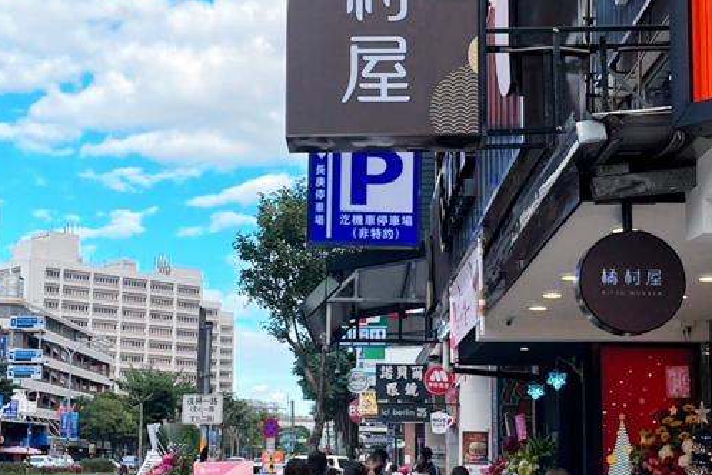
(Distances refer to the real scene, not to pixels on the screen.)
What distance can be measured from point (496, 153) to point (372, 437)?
184ft

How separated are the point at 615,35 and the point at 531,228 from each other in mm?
1919

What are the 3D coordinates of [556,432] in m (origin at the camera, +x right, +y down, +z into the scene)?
(2.43, 2.37, 15.45)

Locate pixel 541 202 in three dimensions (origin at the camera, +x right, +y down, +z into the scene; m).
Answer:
(1.26, -0.24, 8.73)

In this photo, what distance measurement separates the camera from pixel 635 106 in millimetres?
9066

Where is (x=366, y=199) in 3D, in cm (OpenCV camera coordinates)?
(16, -61, 2041)

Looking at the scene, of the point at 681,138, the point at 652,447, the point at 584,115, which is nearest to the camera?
the point at 681,138

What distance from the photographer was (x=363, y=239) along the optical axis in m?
19.9

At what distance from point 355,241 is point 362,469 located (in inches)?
349

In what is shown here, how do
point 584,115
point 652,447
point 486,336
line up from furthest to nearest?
point 486,336
point 652,447
point 584,115

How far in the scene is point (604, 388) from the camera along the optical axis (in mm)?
13831

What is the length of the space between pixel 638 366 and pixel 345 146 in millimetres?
7595

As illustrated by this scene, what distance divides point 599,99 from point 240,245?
1424 inches

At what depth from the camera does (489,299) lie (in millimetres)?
11711

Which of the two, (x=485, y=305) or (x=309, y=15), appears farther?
(x=485, y=305)

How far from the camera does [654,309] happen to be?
24.0ft

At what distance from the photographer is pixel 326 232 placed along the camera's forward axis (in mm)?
20040

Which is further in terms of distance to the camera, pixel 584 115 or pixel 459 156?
pixel 459 156

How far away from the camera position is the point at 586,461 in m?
13.9

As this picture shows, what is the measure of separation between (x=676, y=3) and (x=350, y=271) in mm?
18453

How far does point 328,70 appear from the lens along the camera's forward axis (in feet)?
23.4

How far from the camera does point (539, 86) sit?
9349 mm
